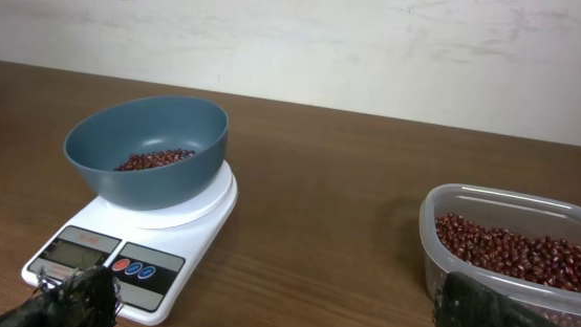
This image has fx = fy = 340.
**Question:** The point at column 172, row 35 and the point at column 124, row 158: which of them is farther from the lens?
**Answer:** point at column 172, row 35

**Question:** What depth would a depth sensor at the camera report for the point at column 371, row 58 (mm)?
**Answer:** 586

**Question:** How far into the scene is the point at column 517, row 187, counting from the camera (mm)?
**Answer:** 469

